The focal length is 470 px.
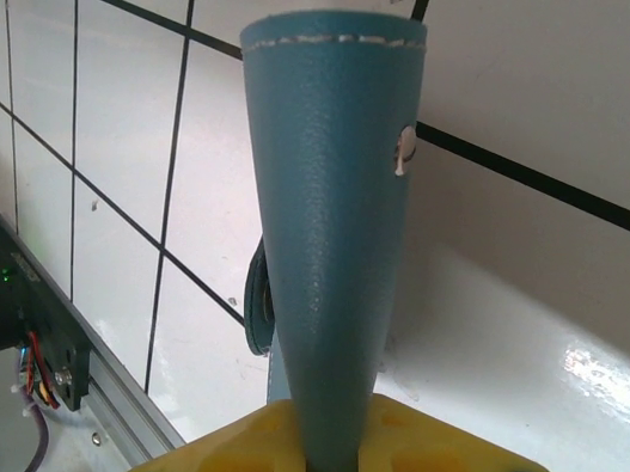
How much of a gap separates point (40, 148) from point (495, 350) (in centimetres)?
31.3

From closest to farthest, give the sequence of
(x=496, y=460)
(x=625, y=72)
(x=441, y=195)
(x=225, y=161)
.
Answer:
(x=496, y=460)
(x=625, y=72)
(x=441, y=195)
(x=225, y=161)

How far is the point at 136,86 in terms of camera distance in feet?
0.725

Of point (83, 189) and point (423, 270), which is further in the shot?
point (83, 189)

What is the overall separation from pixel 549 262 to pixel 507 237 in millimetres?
11

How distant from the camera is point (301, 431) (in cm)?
7.0

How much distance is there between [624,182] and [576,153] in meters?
0.011

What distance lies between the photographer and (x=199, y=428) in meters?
0.239

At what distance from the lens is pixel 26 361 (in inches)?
14.90

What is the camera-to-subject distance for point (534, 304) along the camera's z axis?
0.115 meters

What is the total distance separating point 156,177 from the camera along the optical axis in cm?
22.4

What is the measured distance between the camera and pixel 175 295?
0.761ft

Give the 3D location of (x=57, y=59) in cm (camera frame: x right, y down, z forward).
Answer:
(-14.7, -10.1, 27.2)

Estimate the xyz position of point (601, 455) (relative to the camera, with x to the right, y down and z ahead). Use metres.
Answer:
(0.069, 0.053, 0.110)

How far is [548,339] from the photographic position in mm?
114

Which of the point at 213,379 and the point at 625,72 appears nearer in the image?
the point at 625,72

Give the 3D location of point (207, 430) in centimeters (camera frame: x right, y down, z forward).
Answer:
(-5.4, 9.8, 23.4)

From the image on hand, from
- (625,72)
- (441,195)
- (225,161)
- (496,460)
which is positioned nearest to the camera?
(496,460)

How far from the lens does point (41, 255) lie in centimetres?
35.2

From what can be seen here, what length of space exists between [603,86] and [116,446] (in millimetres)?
339

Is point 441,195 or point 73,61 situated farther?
point 73,61

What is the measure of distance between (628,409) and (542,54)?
0.083 metres

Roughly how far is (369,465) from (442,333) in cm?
7.6
